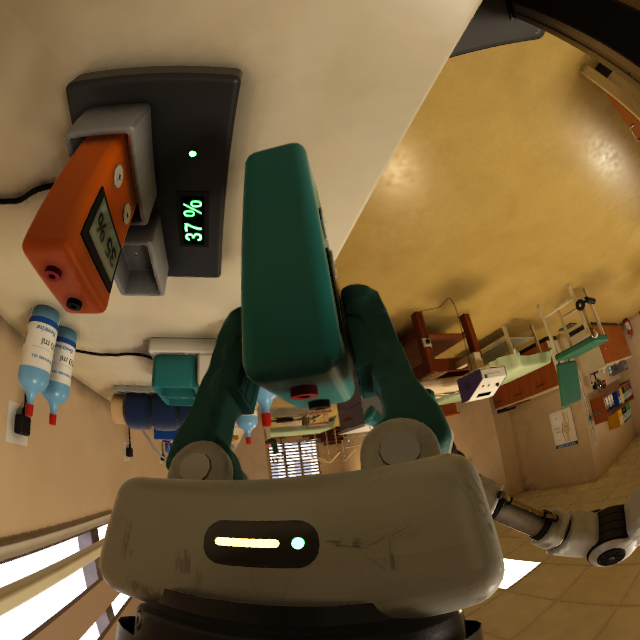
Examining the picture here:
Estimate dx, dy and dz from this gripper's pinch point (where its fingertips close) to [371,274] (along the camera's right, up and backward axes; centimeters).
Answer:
(35.2, 30.5, -189.0)

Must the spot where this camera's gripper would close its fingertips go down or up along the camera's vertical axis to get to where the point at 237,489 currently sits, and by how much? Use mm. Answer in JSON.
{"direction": "down", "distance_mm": 30}

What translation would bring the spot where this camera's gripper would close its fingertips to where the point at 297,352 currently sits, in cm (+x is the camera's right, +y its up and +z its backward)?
(0.1, -0.9, 4.1)

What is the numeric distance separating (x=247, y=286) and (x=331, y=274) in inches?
1.08

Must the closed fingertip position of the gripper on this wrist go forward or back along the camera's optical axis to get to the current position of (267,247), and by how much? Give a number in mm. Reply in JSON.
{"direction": "back", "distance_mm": 24}

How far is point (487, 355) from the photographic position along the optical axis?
378.7 cm

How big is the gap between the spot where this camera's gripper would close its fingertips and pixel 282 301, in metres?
0.034

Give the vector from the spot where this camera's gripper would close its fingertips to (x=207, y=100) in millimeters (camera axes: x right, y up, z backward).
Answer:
(-63, 136, -23)

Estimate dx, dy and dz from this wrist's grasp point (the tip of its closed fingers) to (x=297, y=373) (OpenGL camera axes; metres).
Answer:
(0.001, -0.015, 0.040)

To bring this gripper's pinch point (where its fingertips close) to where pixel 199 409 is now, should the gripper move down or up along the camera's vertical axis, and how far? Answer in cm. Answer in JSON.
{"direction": "down", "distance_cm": 2.7}

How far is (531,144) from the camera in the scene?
3.506 ft

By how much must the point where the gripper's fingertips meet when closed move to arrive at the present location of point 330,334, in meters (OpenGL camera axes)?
(0.010, -0.004, 0.039)

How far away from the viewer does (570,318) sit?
3.628 meters

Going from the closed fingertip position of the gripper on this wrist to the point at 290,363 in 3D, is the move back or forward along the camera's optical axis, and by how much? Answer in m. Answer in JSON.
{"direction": "back", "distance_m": 0.041}

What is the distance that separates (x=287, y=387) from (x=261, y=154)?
0.338ft

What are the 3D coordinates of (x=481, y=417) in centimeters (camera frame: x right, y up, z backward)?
(331.0, -199.8, -544.7)

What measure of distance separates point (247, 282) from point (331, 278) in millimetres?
27

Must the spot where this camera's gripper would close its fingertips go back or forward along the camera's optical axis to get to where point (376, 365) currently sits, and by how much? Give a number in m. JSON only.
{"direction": "back", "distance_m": 0.038}

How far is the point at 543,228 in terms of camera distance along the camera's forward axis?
167.4cm

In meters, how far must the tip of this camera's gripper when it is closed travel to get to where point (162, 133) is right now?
0.162
